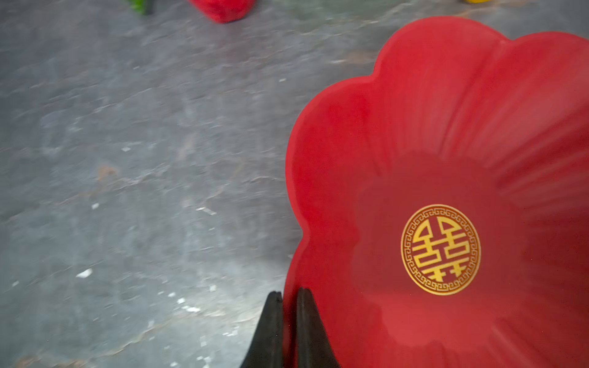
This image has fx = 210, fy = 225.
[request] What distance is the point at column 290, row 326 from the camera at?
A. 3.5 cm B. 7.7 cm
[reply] B
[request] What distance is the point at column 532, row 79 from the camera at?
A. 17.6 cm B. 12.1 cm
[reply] B
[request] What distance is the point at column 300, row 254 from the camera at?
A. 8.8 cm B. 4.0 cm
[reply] A
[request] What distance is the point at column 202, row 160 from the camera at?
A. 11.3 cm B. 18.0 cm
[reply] B
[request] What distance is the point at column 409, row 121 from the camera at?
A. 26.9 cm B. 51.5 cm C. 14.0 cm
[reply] C
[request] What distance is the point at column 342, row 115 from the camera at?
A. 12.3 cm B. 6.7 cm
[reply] A
